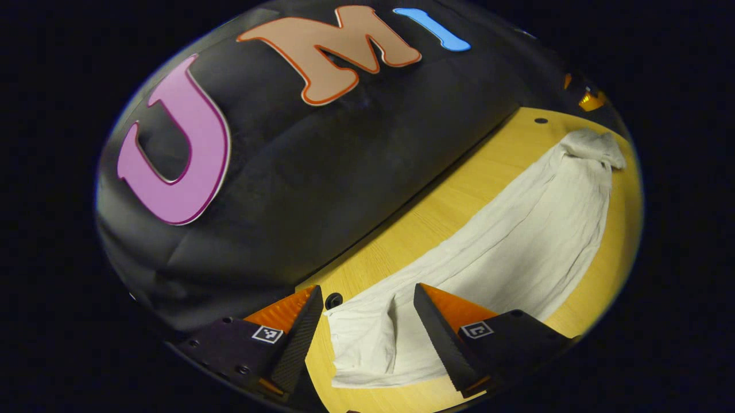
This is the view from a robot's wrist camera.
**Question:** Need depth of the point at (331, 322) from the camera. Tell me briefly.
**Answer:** Somewhere near 32.6 cm.

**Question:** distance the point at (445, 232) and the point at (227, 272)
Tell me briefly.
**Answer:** roughly 48.5 cm

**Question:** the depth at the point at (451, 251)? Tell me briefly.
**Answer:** Looks like 28.8 cm.

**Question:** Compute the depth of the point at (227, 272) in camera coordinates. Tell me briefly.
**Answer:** I'd estimate 30.5 cm.

